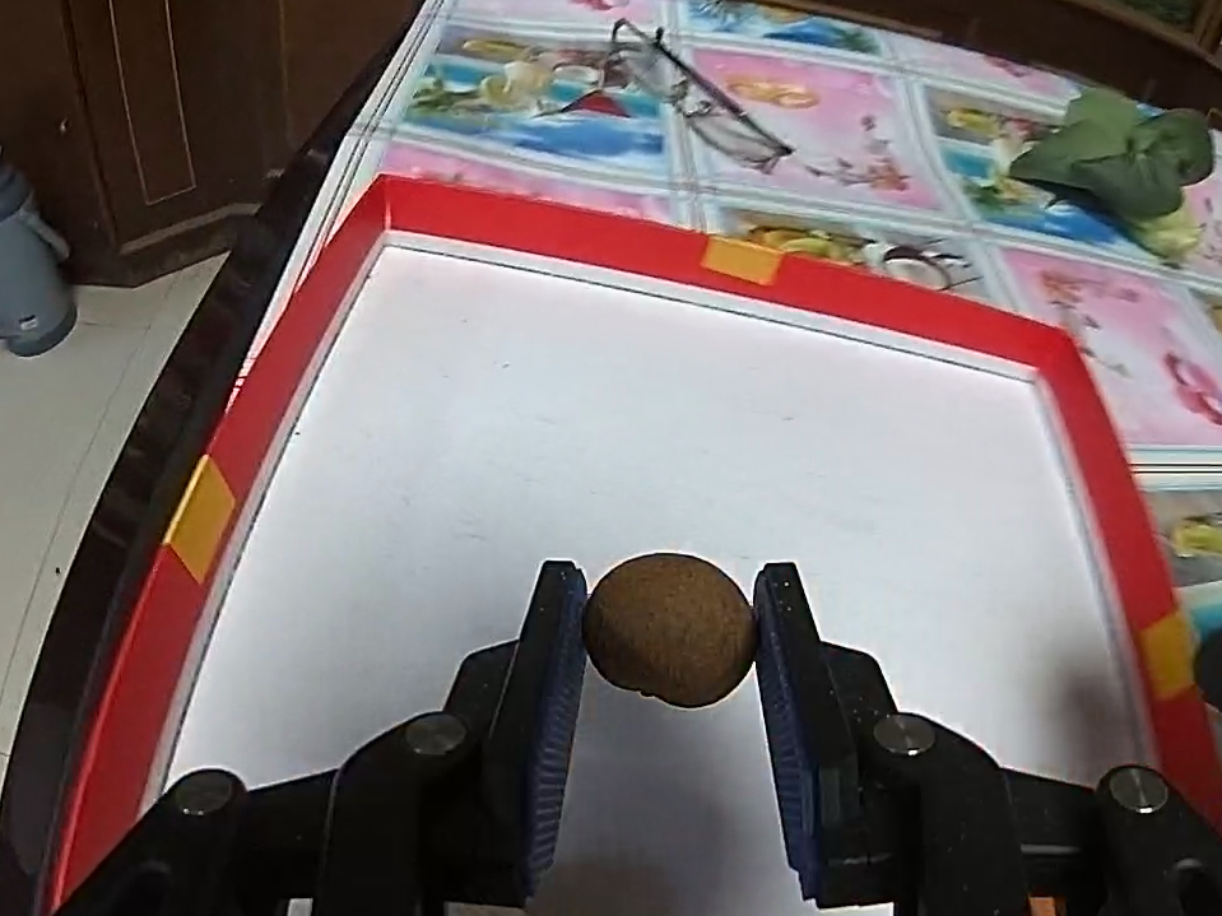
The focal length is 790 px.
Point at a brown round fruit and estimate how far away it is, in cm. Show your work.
Position in the image: (667, 621)
Opposite edges: (649, 694), (694, 557)
Apparent size = √((694 − 649)² + (694 − 557)²) = 144 px
Physical size ≈ 2.1 cm
Depth = focal length × physical size / apparent size = 790 × 2.1 / 144 = 11.5 cm
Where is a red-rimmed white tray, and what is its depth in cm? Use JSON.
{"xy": [489, 385], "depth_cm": 21.5}
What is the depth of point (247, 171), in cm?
119.8
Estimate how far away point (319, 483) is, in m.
0.180
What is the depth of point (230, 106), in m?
1.095
